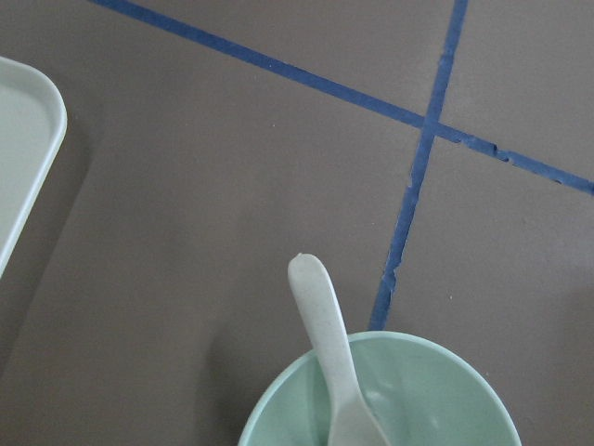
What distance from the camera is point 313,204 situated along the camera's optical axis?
267mm

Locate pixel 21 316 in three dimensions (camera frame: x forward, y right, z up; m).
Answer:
(0.228, -0.146, -0.048)

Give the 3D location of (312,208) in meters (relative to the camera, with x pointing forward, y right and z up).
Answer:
(0.266, 0.009, 0.010)

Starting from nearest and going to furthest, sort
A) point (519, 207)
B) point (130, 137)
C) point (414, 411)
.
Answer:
point (414, 411) → point (130, 137) → point (519, 207)

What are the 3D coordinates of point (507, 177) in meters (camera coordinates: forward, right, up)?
(0.292, 0.142, 0.033)

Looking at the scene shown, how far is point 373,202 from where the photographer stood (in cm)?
27.3

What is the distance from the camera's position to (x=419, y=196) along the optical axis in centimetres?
27.9

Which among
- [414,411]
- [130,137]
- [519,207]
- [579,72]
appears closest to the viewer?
[414,411]

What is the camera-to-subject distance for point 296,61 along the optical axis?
287mm

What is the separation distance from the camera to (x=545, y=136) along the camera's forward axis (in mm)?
304

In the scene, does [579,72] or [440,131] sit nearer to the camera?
[440,131]

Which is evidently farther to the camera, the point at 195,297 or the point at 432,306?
the point at 432,306

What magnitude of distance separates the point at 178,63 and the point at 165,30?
25 millimetres

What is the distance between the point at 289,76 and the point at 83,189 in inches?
5.70

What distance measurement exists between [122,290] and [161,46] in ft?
0.505

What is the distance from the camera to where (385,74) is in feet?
0.967

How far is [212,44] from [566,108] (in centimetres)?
25.5

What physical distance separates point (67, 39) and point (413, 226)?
0.245m

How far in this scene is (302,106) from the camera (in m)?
0.280

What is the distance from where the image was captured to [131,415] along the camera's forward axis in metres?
0.226

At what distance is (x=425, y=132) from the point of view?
0.290 metres

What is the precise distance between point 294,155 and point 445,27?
15.2 centimetres

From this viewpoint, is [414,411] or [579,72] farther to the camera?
[579,72]
